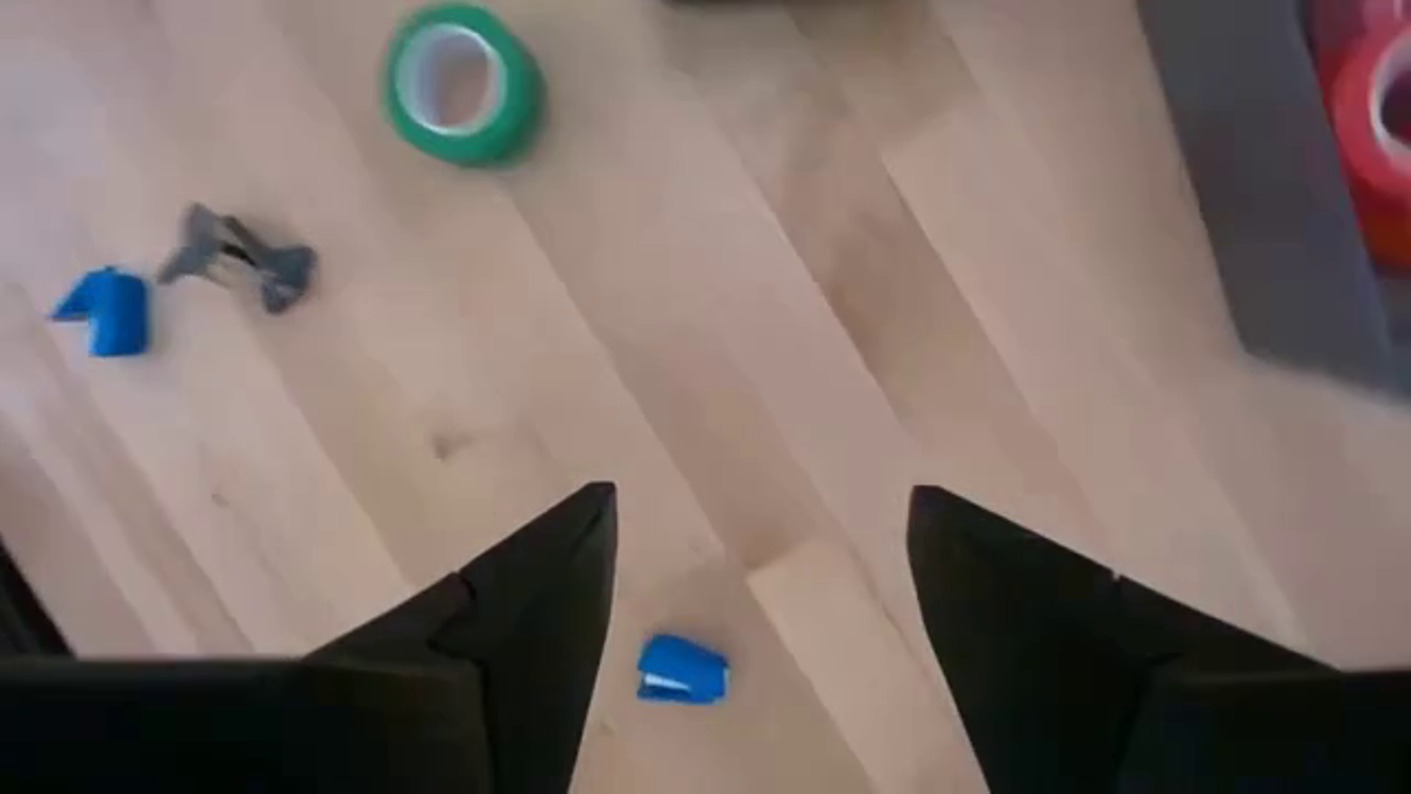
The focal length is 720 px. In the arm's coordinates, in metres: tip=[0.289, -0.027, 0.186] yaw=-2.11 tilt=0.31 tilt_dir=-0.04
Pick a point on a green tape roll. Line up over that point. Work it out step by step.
Green tape roll: pixel (448, 34)
Going straight down, the gripper lands at: (800, 396)
Error right in the image ~ -0.142 m
Error up in the image ~ 0.148 m
Image right, in the arm's axes = (cos(yaw), sin(yaw)) = (cos(-2.11), sin(-2.11)) = (-0.513, -0.858)
Image up, in the arm's axes = (-sin(yaw), cos(yaw)) = (0.858, -0.513)
Move = error right * image right + error up * image up = -0.142 * (-0.513, -0.858) + 0.148 * (0.858, -0.513) = (0.200, 0.046) m
Target = tip + move = (0.289, -0.027) + (0.200, 0.046) = (0.489, 0.019) m
Length of the move = sqrt(0.200**2 + 0.046**2) = 0.205 m
Lined up to begin with (within 0.02 m)? 0.205 >= 0.02, so no
